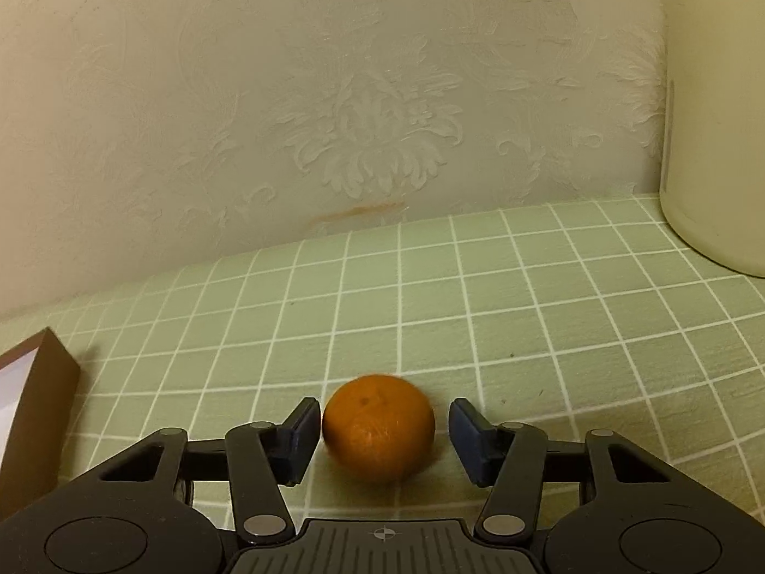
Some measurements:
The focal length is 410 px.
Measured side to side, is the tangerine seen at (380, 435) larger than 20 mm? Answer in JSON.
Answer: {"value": true}
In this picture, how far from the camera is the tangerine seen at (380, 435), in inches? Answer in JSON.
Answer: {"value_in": 5.4}
